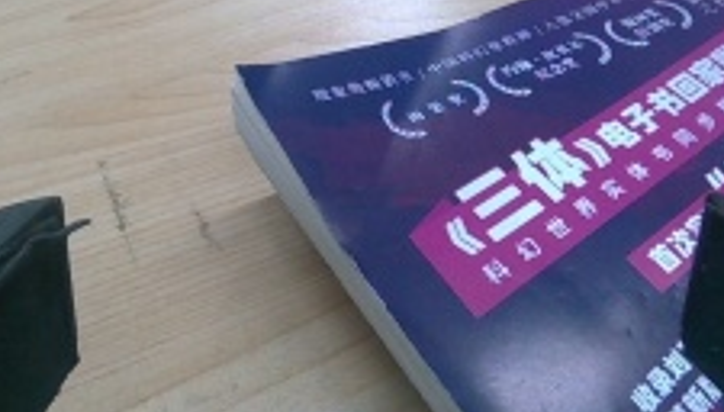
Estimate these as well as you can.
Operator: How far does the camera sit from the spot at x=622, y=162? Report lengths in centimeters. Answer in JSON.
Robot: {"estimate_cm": 17.1}
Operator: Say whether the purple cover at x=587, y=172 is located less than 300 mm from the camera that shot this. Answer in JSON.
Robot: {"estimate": true}
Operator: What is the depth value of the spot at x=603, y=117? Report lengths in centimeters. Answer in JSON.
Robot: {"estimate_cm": 18.1}
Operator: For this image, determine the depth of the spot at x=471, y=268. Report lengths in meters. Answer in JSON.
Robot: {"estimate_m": 0.147}
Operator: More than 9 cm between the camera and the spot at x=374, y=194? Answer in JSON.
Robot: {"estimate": true}
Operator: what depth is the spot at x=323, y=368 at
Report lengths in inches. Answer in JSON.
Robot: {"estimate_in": 6.6}
